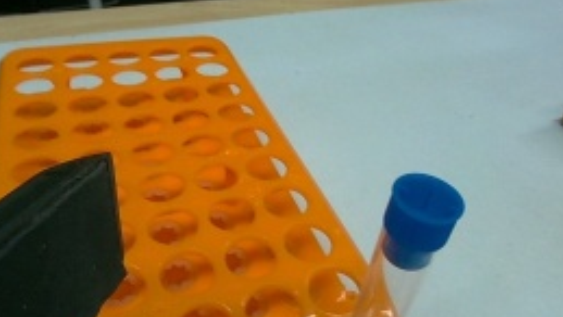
longest dimension the blue cap at (427, 205)
Answer in meters. Return JSON.
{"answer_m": 0.022}
Give your best guess for how wide the blue cap at (427, 205) is. Answer in meters. Return JSON.
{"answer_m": 0.015}
